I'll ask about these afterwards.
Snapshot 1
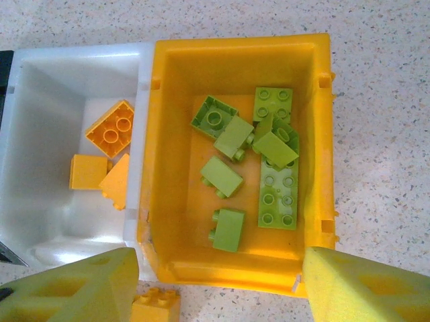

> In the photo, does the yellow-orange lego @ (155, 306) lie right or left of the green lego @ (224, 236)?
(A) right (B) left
(B) left
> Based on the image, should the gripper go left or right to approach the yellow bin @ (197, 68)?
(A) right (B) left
(B) left
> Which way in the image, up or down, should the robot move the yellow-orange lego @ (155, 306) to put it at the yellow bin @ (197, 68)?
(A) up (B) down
(A) up
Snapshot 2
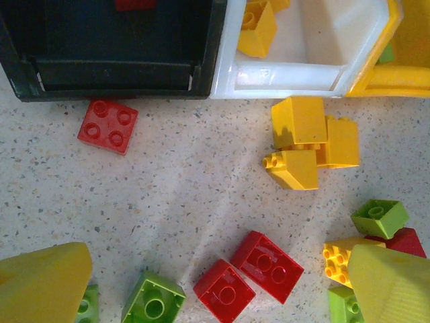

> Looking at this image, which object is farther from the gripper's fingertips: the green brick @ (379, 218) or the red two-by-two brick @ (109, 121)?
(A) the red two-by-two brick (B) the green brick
(B) the green brick
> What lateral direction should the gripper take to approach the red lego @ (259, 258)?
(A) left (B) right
(B) right
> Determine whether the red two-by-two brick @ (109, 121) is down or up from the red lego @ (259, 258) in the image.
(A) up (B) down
(A) up
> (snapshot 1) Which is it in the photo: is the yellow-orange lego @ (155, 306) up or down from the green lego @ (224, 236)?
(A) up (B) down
(B) down
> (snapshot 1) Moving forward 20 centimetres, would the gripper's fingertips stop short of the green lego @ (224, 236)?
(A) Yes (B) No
(B) No
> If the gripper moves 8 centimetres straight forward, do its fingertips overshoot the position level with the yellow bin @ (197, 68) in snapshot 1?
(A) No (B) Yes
(A) No
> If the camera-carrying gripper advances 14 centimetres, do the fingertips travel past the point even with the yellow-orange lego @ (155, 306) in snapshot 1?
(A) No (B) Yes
(B) Yes
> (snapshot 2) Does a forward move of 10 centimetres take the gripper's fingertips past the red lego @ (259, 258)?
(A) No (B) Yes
(B) Yes
